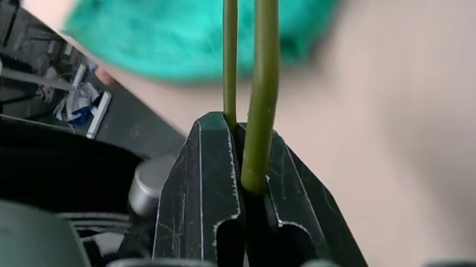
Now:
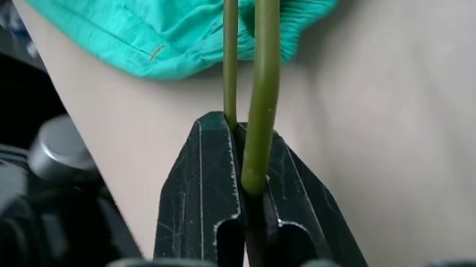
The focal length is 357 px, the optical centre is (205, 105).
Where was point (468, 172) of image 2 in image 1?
out of view
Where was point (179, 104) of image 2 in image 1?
hidden
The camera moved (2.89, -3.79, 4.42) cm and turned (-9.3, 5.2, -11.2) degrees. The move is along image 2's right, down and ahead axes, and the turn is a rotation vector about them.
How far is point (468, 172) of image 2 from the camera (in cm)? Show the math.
In image 1: out of view, so can't triangulate
Depth: about 10.0 cm
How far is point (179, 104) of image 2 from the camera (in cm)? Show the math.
In image 1: hidden, so can't triangulate
Depth: about 16.2 cm
